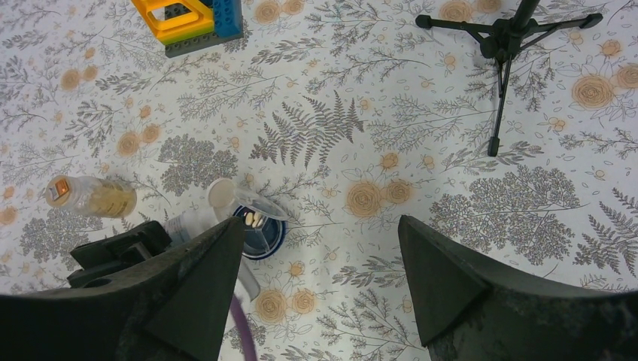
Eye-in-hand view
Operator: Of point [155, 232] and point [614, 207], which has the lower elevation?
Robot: point [614, 207]
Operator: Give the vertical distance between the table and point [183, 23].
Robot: around 3.7 cm
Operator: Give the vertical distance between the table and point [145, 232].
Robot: around 18.4 cm
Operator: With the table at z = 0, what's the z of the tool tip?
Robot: around 24.6 cm
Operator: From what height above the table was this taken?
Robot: around 39.2 cm
